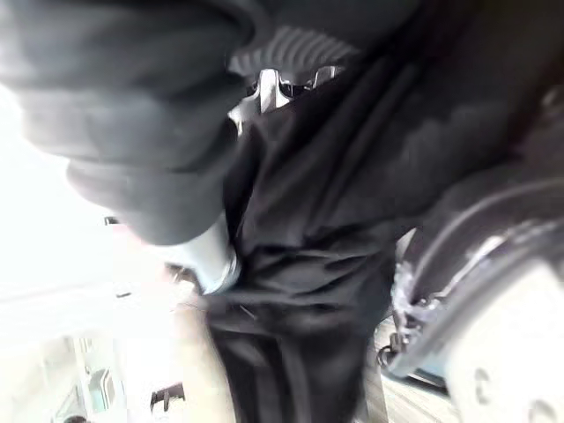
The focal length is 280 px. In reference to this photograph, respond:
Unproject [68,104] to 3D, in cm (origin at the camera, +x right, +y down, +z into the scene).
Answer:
(-8.7, -5.2, 12.1)

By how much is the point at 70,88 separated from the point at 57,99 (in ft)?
0.04

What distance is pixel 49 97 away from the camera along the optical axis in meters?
0.12

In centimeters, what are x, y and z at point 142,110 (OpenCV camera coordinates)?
(-5.5, -5.0, 12.3)

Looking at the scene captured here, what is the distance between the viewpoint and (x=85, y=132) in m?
0.13

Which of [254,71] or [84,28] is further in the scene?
[254,71]

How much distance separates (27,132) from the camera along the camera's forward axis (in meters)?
0.14

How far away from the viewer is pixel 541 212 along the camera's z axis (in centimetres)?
16.8

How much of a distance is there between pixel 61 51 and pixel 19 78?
0.03 m

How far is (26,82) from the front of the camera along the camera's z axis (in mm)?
116

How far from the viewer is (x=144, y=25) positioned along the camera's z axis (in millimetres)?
103

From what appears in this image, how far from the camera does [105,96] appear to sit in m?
0.12

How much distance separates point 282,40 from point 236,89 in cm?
4.2

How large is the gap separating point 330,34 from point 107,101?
5.62 inches

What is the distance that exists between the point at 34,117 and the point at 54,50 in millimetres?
43

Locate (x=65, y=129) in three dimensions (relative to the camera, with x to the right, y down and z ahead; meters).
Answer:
(-0.095, -0.045, 0.132)

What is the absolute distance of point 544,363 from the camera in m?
0.16

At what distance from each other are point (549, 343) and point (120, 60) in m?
0.26

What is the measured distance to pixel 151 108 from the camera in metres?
0.12
